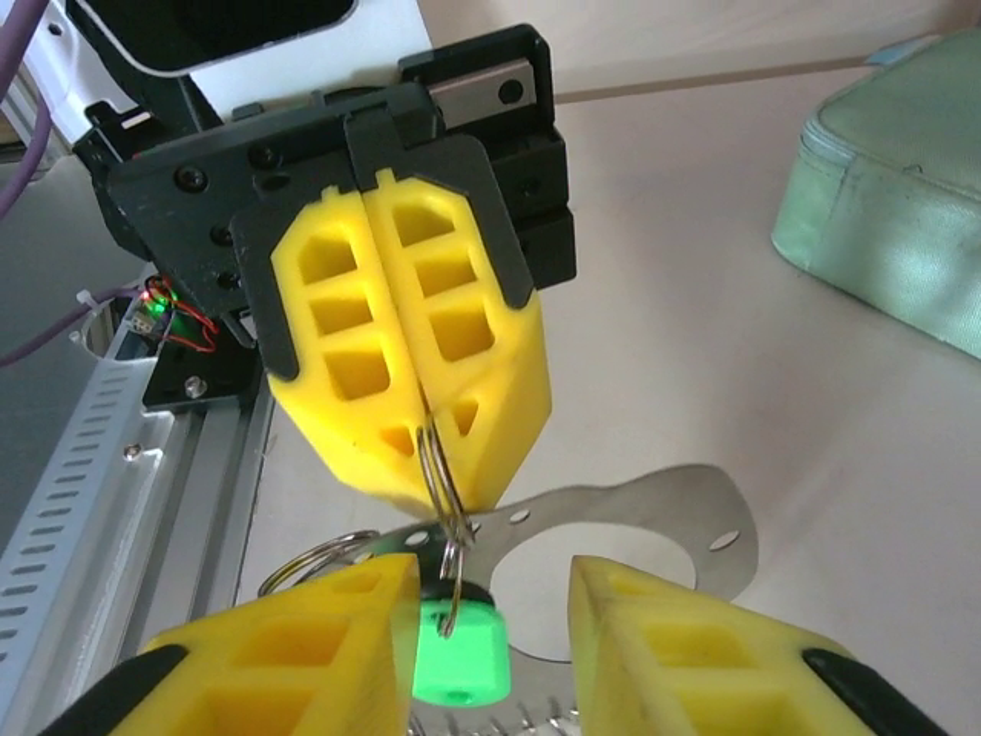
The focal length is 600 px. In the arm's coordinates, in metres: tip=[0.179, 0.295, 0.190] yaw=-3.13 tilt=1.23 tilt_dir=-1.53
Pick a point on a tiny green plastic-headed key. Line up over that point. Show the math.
Tiny green plastic-headed key: at (465, 667)
Spot straight below the gripper: (503, 627)
Offset right in the picture ≈ -0.007 m
Offset up in the picture ≈ -0.004 m
Picture right, in the arm's axes = (cos(yaw), sin(yaw)) = (cos(-3.13), sin(-3.13)) = (-1.000, -0.012)
Picture up, in the arm's axes = (-sin(yaw), cos(yaw)) = (0.012, -1.000)
Move = offset right × picture right + offset up × picture up = -0.007 × (-1.000, -0.012) + (-0.004) × (0.012, -1.000) = (0.007, 0.004) m
Goal = tip + move = (0.179, 0.295) + (0.007, 0.004) = (0.186, 0.299) m
Distance to move = √(0.007² + 0.004²) = 0.008 m
Lined up to begin with (within 0.02 m)? 0.008 < 0.02, so yes
